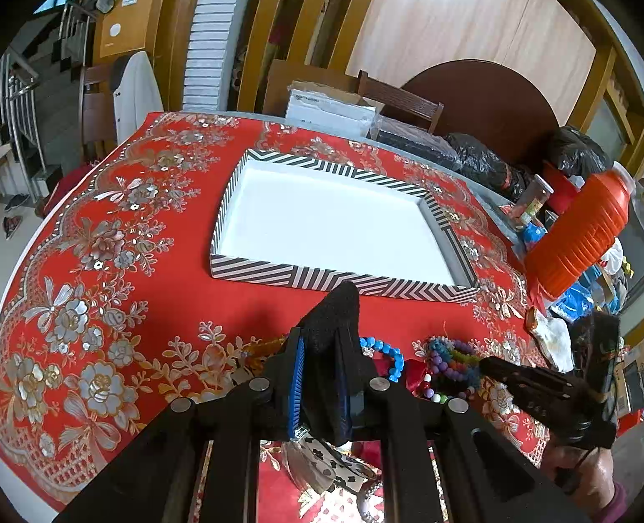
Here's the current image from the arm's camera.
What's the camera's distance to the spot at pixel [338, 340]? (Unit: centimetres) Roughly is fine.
11 centimetres.

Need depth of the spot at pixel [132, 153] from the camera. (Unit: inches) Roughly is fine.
14 inches.

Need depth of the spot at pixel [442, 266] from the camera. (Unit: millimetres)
355 millimetres.

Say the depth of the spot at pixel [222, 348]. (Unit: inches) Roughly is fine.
8 inches.

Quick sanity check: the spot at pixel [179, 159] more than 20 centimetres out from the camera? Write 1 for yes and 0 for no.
1

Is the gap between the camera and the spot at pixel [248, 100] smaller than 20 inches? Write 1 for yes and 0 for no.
0

